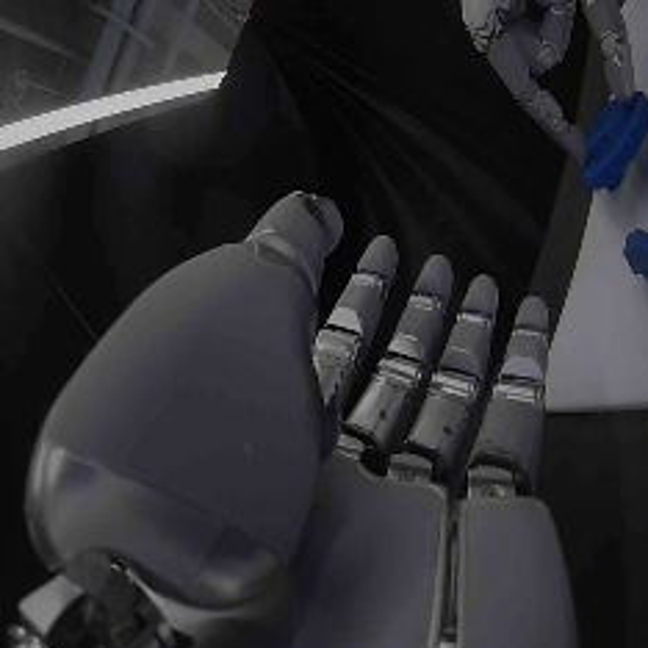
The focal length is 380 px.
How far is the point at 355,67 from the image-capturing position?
1143mm

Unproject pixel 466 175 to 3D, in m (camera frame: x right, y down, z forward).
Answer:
(0.419, -0.321, 1.029)

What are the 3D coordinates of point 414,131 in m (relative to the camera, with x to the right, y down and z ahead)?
(0.286, -0.453, 1.083)

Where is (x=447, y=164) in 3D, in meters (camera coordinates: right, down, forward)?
(0.366, -0.351, 1.040)

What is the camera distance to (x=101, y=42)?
187.6 centimetres

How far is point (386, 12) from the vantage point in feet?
3.581

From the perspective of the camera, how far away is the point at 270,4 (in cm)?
121.6

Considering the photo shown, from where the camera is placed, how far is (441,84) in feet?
3.534

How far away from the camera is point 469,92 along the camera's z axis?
105.2 centimetres

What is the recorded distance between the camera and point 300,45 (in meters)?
1.198

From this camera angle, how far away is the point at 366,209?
3.078ft

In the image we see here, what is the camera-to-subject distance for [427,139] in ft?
3.527

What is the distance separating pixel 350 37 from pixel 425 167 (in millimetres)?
482

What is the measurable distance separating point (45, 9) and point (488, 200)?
7.580 ft

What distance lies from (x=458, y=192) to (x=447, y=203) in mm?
56
